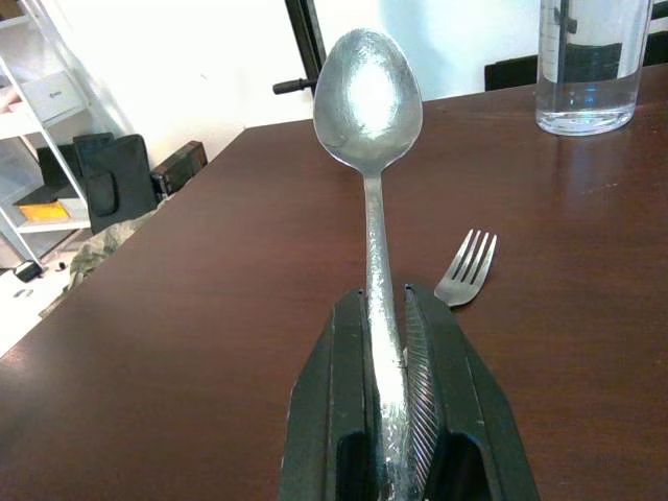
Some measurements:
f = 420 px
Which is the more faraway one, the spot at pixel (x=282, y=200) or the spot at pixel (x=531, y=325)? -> The spot at pixel (x=282, y=200) is the farther one.
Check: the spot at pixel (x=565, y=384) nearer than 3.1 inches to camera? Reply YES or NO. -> NO.
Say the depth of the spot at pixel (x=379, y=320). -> About 4 inches.
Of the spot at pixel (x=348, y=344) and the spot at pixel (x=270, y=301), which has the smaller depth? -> The spot at pixel (x=348, y=344) is the nearer one.
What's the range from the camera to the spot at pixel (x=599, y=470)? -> 6 inches.
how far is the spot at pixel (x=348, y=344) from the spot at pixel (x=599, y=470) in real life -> It's about 5 inches.
